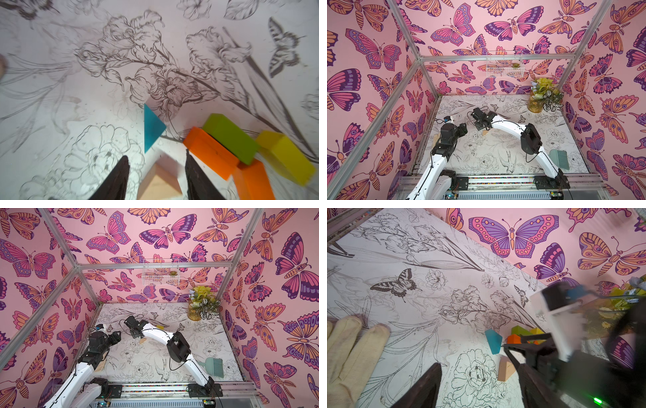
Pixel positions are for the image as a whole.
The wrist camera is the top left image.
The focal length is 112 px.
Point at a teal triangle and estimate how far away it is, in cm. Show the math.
Location: (153, 128)
Edges: (144, 128), (165, 128)
Size in the image = 165 − 144 = 21 px
Actual size ≈ 2.7 cm
Distance = focal length × actual size / size in the image = 112 × 2.7 / 21 = 14.4 cm
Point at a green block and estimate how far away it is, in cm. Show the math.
Location: (229, 136)
Edges: (224, 146), (239, 128)
Size in the image = √((239 − 224)² + (146 − 128)²) = 23 px
Actual size ≈ 3.1 cm
Distance = focal length × actual size / size in the image = 112 × 3.1 / 23 = 15.1 cm
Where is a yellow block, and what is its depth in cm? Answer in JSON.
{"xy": [286, 156], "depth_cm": 15.1}
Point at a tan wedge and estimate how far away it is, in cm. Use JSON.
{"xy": [158, 183], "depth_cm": 13.8}
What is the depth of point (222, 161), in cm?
14.6
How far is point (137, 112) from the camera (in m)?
0.17
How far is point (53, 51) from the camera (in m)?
0.17
